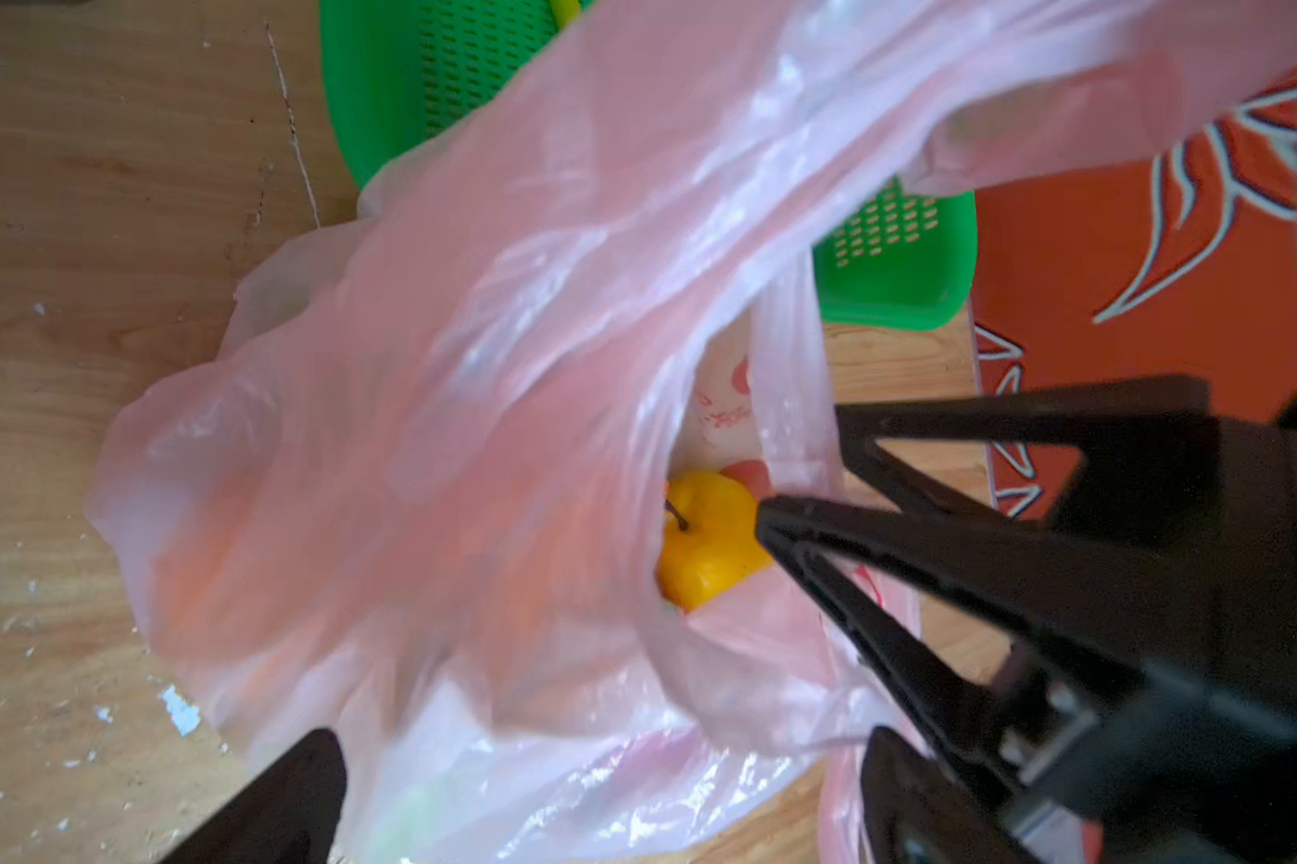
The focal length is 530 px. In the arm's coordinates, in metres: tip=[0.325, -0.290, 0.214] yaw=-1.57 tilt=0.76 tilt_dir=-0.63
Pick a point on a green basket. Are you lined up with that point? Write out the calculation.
Green basket: at (420, 60)
Where the gripper would land if it went straight down: (405, 609)
Error right in the image ≈ -0.004 m
Error up in the image ≈ 0.270 m
Image right, in the arm's axes = (cos(yaw), sin(yaw)) = (cos(-1.57), sin(-1.57)) = (0.001, -1.000)
Image up, in the arm's axes = (-sin(yaw), cos(yaw)) = (1.000, 0.001)
Move = error right · image right + error up · image up = -0.004 · (0.001, -1.000) + 0.270 · (1.000, 0.001) = (0.270, 0.004) m
Target = tip + move = (0.325, -0.290) + (0.270, 0.004) = (0.595, -0.286) m
Length of the move = √(0.270² + 0.004²) = 0.270 m
Lined up (within 0.02 m)? 0.270 ≥ 0.02, so no
